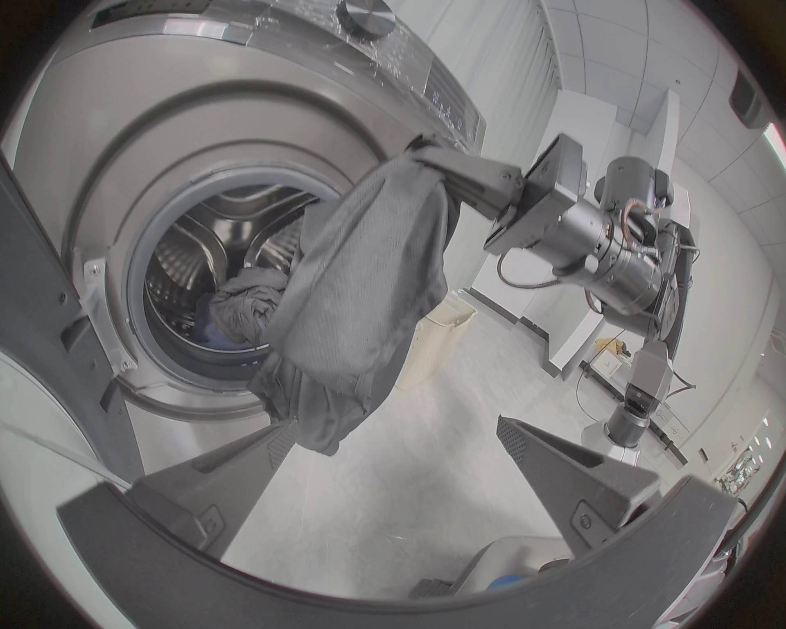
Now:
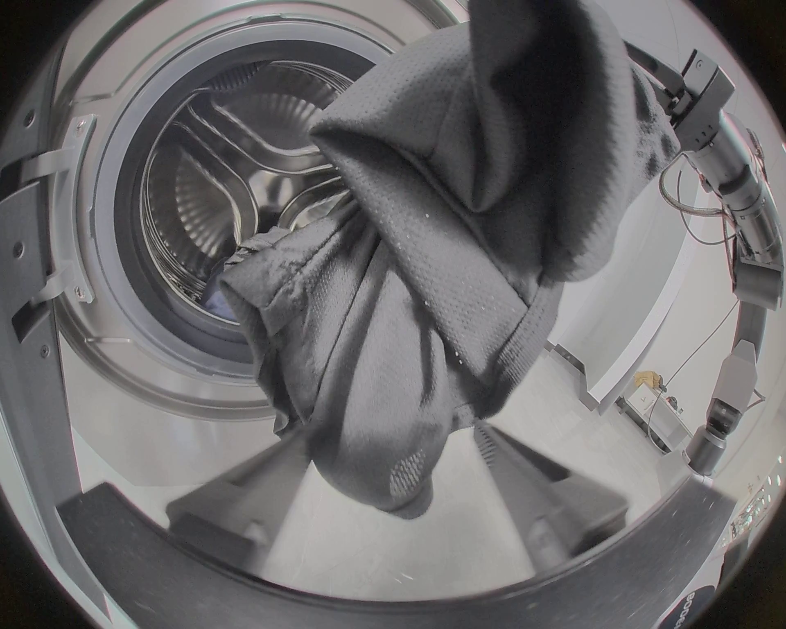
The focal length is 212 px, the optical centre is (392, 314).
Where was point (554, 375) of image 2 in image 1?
[517, 346]
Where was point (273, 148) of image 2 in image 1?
[230, 198]
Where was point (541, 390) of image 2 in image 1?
[503, 362]
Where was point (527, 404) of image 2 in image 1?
[487, 376]
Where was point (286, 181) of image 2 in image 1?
[247, 223]
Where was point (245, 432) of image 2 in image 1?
[248, 427]
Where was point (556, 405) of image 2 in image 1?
[518, 375]
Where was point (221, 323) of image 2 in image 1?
[218, 354]
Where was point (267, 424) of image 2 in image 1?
[262, 419]
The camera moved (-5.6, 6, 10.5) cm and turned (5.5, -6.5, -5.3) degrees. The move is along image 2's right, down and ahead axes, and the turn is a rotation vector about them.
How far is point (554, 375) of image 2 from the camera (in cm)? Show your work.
Same point in image 1: (517, 346)
Lens distortion: too large to triangulate
Depth by eye ≈ 146.0 cm
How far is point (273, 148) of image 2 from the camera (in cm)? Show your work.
Same point in image 1: (230, 198)
Lens distortion: too large to triangulate
Depth by eye ≈ 28.3 cm
